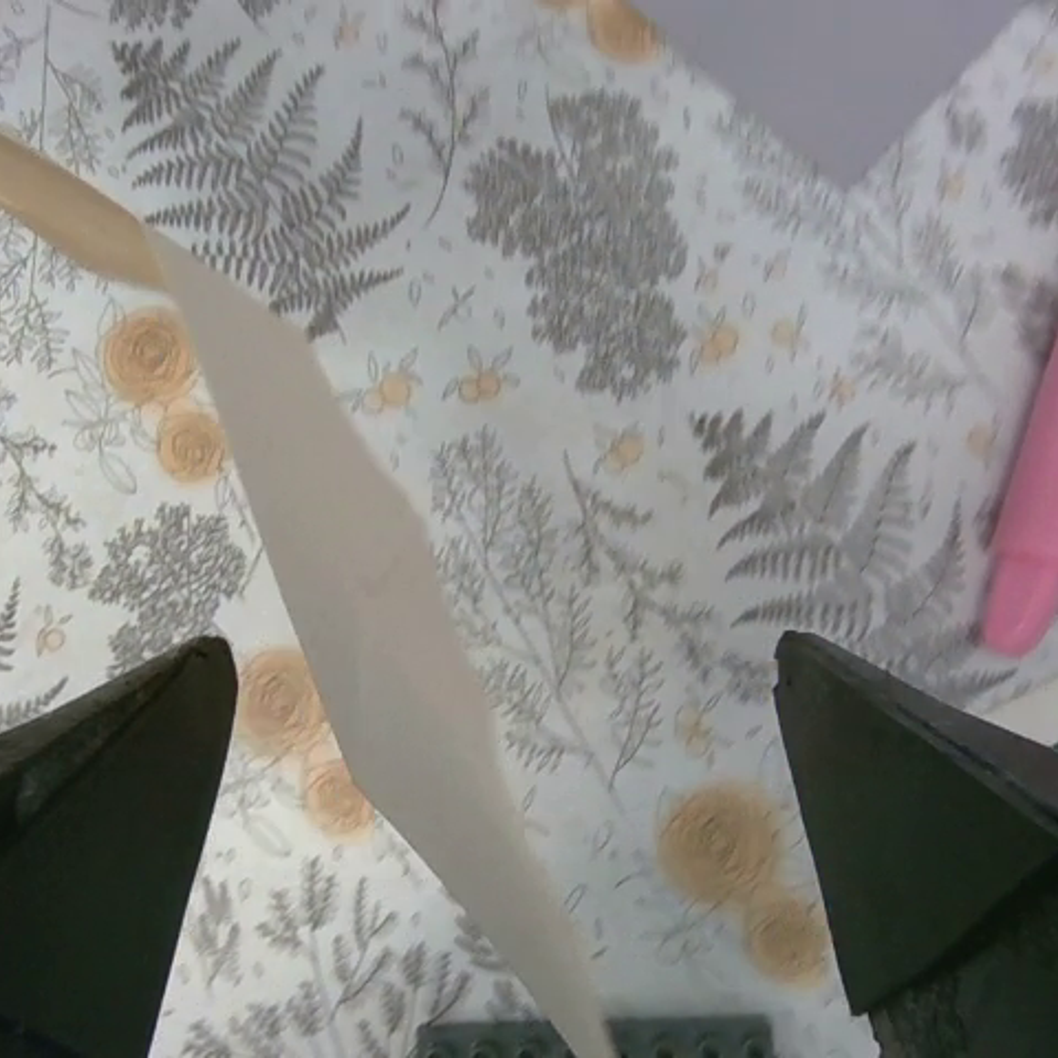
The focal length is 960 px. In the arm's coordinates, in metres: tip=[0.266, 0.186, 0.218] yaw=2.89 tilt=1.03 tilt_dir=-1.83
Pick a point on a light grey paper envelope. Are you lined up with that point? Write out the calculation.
Light grey paper envelope: pixel (838, 67)
Spot straight below the gripper: (505, 676)
Error right in the picture: about 0.141 m
Error up in the picture: about 0.253 m
Picture right, in the arm's axes = (cos(yaw), sin(yaw)) = (cos(2.89), sin(2.89)) = (-0.969, 0.249)
Picture up, in the arm's axes = (-sin(yaw), cos(yaw)) = (-0.249, -0.969)
Move = error right * picture right + error up * picture up = 0.141 * (-0.969, 0.249) + 0.253 * (-0.249, -0.969) = (-0.200, -0.210) m
Target = tip + move = (0.266, 0.186) + (-0.200, -0.210) = (0.066, -0.024) m
Length of the move = sqrt((-0.200)^2 + (-0.210)^2) = 0.290 m
Lined up (within 0.02 m)? 0.290 >= 0.02, so no
